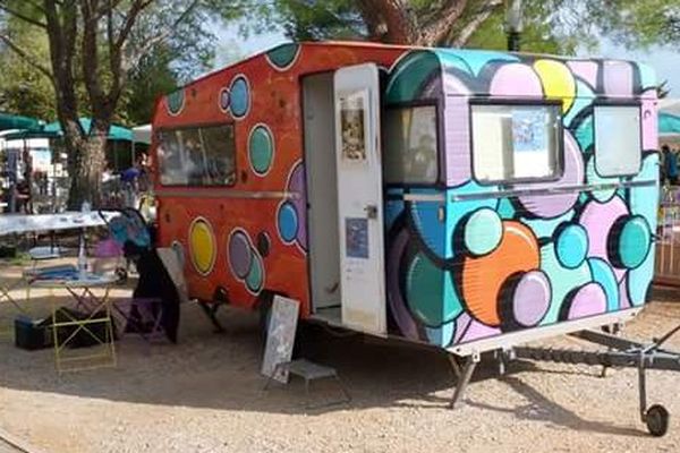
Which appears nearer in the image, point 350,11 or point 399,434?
point 399,434

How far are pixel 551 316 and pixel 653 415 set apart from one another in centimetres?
119

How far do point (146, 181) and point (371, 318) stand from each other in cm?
1644

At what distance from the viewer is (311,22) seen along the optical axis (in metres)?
18.3

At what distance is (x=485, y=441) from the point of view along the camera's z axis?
5.71 m

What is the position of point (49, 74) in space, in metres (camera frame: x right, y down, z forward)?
(-6.37, -3.34, 21.03)

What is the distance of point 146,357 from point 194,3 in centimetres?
1470

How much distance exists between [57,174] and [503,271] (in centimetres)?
2119

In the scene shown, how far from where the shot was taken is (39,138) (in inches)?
1037

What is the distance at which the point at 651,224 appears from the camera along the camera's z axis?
7.36 m

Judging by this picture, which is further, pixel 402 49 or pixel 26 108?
pixel 26 108

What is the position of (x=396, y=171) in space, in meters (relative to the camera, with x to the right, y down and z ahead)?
(0.37, -0.37, 6.40)

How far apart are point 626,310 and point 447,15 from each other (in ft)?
18.8

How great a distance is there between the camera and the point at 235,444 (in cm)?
578

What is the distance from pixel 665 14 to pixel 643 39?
95 cm

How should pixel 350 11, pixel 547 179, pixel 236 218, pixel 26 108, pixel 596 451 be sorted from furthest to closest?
1. pixel 26 108
2. pixel 350 11
3. pixel 236 218
4. pixel 547 179
5. pixel 596 451

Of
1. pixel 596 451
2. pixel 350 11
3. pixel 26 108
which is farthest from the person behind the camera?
pixel 26 108

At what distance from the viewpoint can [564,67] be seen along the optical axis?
6.69 meters

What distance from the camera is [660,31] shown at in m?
17.8

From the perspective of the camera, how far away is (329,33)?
1903 centimetres

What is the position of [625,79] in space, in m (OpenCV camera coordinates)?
(2.11, -1.09, 7.11)

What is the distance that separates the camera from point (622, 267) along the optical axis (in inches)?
282

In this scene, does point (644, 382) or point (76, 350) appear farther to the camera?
point (76, 350)
